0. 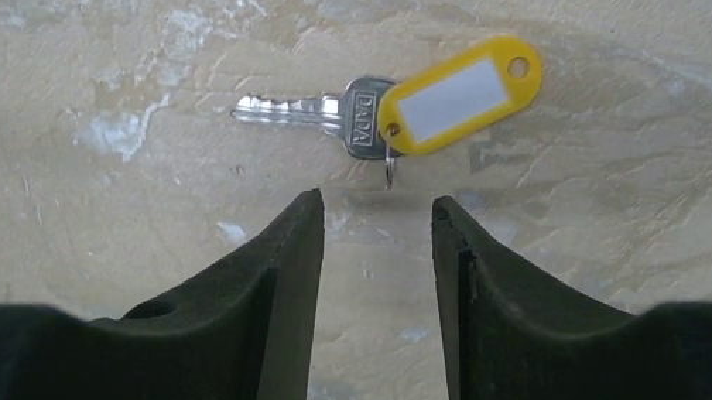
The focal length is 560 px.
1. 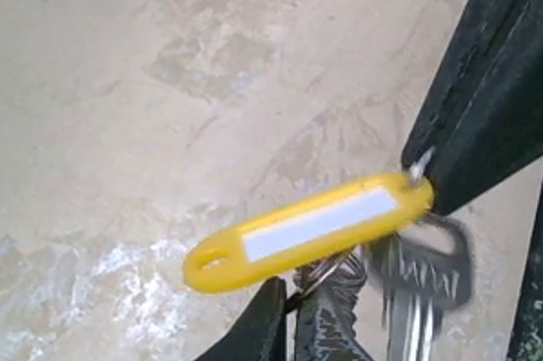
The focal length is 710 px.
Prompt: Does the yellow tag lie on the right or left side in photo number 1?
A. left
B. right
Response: B

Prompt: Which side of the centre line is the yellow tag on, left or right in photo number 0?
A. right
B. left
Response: A

